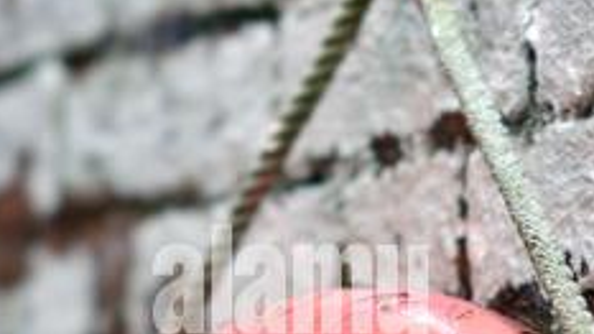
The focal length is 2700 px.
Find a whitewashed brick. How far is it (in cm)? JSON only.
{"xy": [406, 59], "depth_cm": 172.4}
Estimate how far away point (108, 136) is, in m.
2.022
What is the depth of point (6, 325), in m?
2.112
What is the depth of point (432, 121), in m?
1.699
